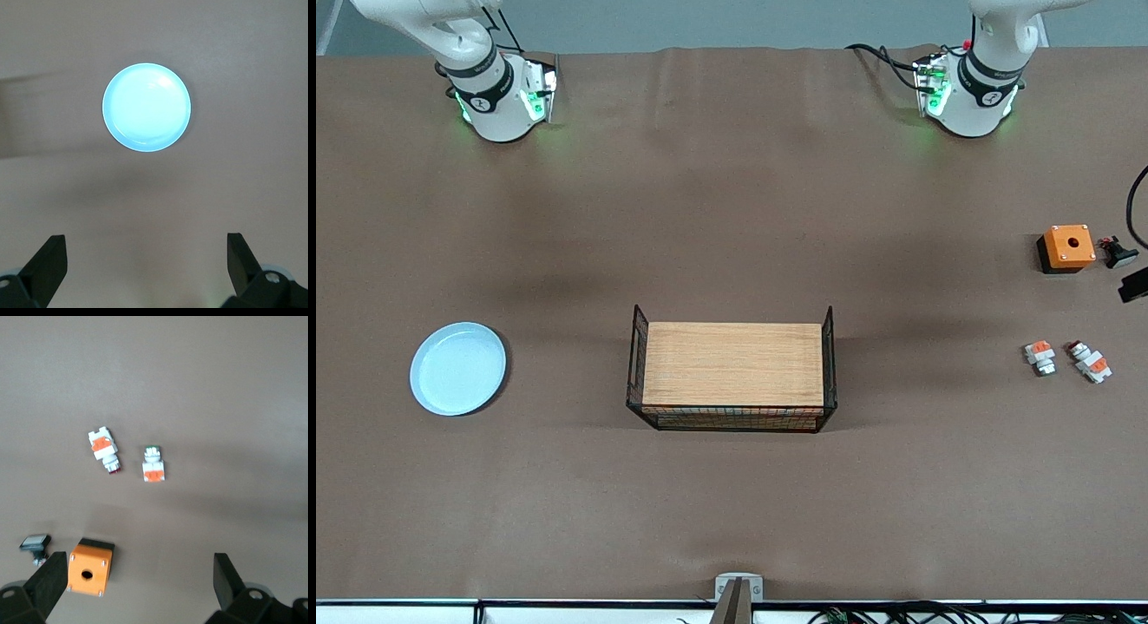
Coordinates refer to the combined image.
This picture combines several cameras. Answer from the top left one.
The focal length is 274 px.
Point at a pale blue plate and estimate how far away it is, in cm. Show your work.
Pixel: (146, 107)
Endpoints: (102, 107), (191, 107)
Size in pixels = 191 - 102 = 89 px
Real size ~ 18.7 cm
Depth = focal length * real size / size in pixels = 274 * 18.7 / 89 = 57.6 cm
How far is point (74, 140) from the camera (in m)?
0.604
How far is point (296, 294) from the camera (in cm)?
10.0
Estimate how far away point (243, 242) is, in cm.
13.4
